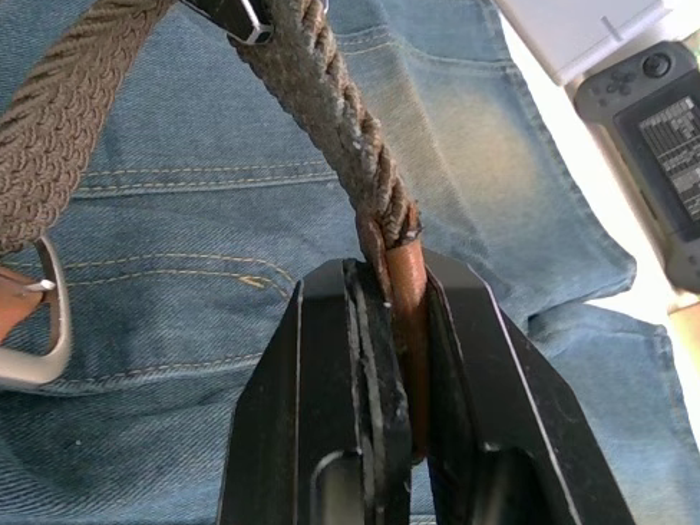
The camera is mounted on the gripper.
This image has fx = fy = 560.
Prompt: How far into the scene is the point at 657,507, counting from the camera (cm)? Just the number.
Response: 33.8

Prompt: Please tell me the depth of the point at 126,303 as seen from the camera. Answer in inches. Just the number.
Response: 7.1

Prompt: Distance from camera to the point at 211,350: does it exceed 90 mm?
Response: Yes.

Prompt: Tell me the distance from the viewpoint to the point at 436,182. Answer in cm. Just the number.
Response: 33.2

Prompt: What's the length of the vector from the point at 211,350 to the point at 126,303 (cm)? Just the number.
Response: 3.3

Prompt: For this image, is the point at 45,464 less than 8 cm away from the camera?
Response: No.

